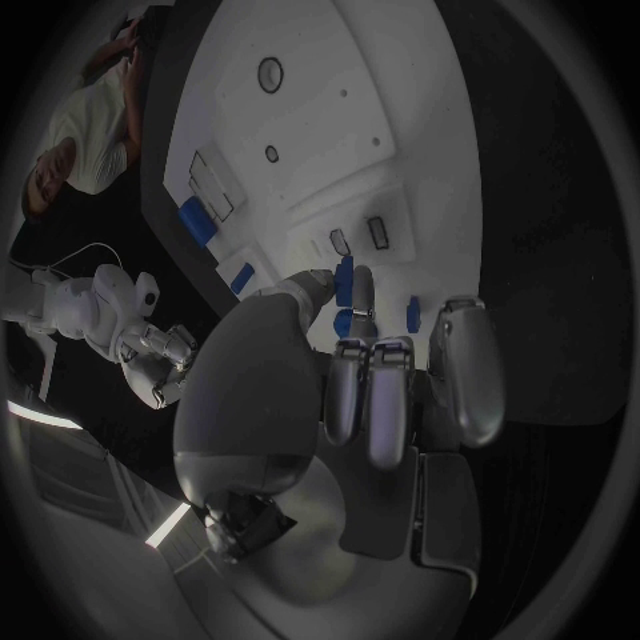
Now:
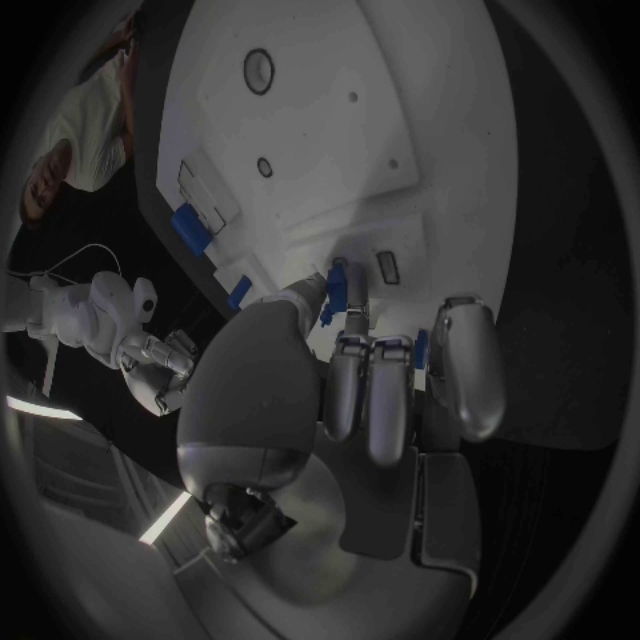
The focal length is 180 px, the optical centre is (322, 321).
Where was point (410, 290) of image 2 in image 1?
[398, 254]
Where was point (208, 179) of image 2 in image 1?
[219, 169]
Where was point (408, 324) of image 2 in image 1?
[401, 293]
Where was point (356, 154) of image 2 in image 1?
[347, 136]
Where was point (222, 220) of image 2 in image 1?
[230, 205]
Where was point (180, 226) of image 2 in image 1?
[188, 217]
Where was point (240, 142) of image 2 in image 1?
[251, 133]
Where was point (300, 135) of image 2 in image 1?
[303, 125]
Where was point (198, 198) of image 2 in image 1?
[207, 187]
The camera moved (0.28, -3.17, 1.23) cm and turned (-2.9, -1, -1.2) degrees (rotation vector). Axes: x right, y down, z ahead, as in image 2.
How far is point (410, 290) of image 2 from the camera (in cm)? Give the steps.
In image 1: (398, 254)
Lens distortion: too large to triangulate
Estimated depth ≈ 11.7 cm
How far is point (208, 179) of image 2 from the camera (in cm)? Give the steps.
In image 1: (219, 169)
Lens distortion: too large to triangulate
Estimated depth ≈ 12.8 cm
